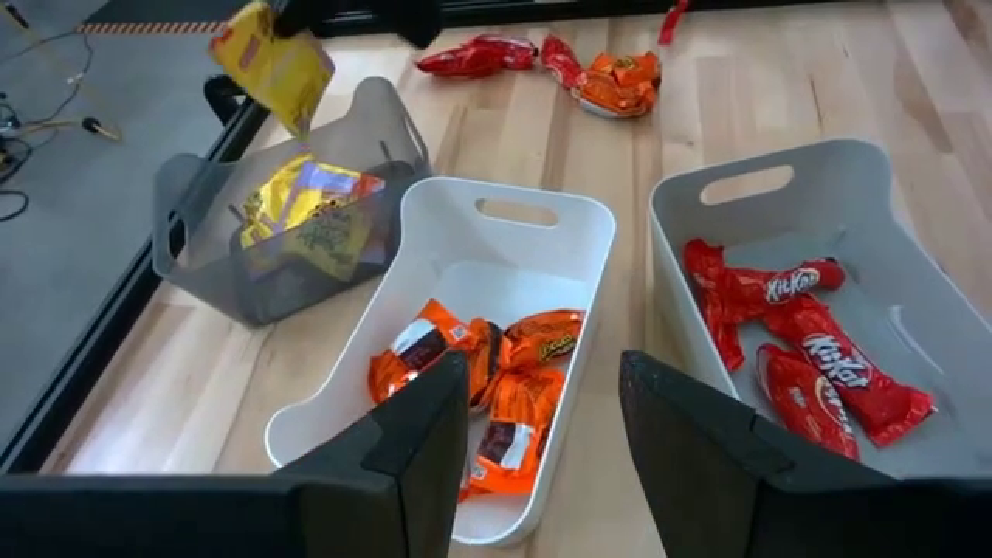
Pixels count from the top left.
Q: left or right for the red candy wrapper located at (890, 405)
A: right
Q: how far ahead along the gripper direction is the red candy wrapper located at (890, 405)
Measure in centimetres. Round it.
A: 13 cm
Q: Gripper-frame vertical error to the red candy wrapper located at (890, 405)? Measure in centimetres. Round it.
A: down 9 cm
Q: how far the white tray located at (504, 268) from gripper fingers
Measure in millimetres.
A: 263 mm
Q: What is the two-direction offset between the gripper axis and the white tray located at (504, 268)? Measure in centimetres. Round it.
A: left 1 cm, down 6 cm
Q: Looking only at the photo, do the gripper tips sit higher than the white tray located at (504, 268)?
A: no
